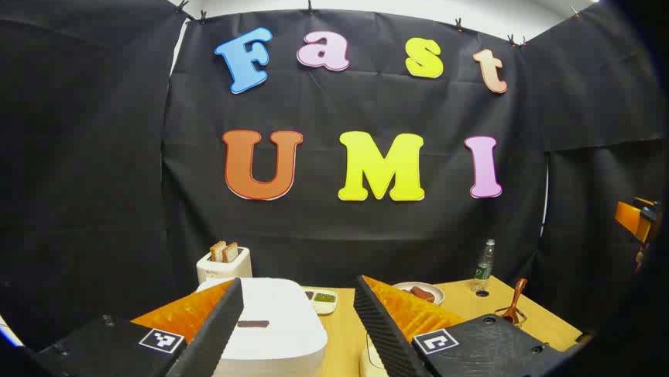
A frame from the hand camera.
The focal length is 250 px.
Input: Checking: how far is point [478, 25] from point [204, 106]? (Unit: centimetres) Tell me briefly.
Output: Straight-line distance, point [478, 25] to point [204, 106]: 160.0 centimeters.
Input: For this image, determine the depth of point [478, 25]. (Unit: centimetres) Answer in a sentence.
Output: The depth of point [478, 25] is 96.4 centimeters.
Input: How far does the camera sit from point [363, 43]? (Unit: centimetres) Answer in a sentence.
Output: The z-distance from the camera to point [363, 43] is 92.6 centimeters.
